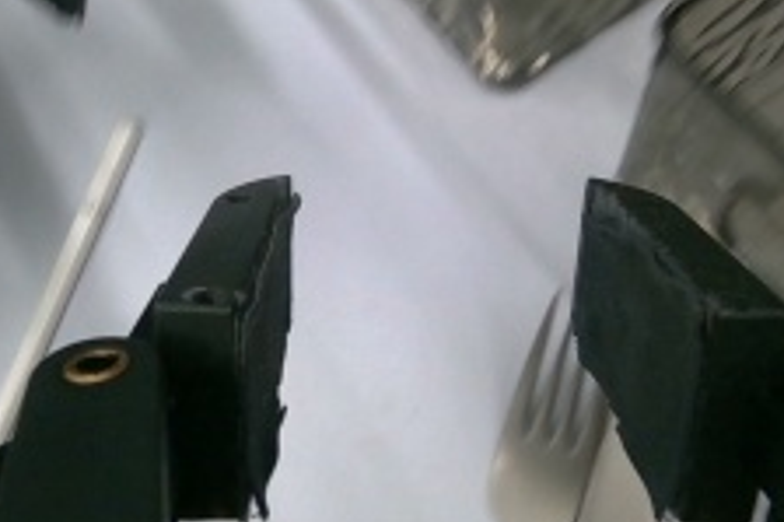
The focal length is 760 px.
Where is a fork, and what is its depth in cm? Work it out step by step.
Position in the image: (558, 404)
Endpoints: (502, 438), (589, 466)
Size in pixels = √((589 - 502)² + (466 - 438)²) = 91 px
Real size ≈ 2.2 cm
Distance = focal length · real size / size in pixels = 760 · 2.2 / 91 = 18.4 cm
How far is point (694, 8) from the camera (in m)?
0.164
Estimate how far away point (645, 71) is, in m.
0.240
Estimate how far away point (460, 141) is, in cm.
24.0
